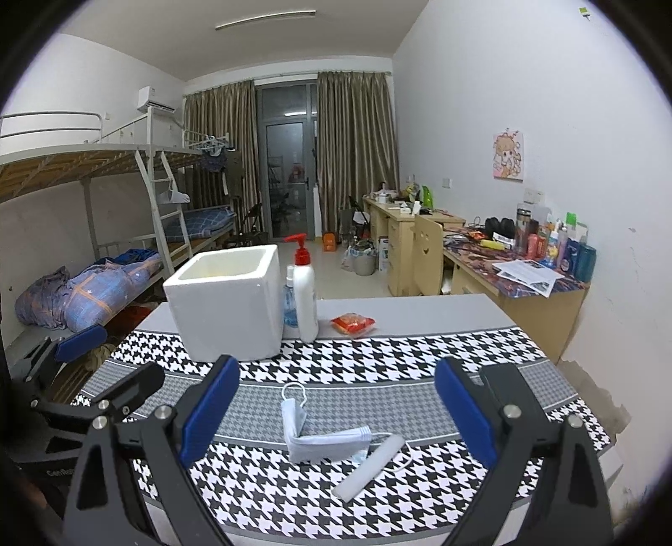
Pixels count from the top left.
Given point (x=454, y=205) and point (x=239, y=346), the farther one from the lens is point (x=454, y=205).
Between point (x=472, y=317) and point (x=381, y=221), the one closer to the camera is point (x=472, y=317).
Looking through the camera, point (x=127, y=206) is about 218 cm away.
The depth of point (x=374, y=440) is 28 cm.
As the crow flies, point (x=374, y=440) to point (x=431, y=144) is 270 cm.
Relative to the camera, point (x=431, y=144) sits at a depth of 221 cm.
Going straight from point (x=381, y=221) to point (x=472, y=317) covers 225 cm.
